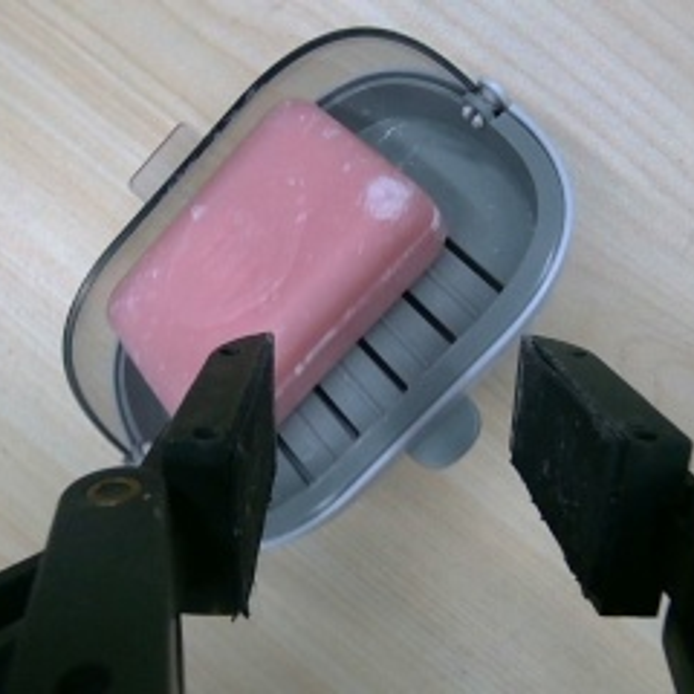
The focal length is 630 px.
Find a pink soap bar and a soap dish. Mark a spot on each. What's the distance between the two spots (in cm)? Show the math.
Pink soap bar: at (305, 238), depth ≈ 16.0 cm
Soap dish: at (443, 325), depth ≈ 17.4 cm
Offset in the image plane ≈ 4.3 cm
Depth offset = 17.4 − 16.0 = 1.4 cm
Distance = √(offset in the image plane² + depth offset²) = √(4.3² + 1.4²) = 4.5 cm
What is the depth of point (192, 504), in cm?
7.2
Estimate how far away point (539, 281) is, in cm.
15.7
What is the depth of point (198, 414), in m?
0.077
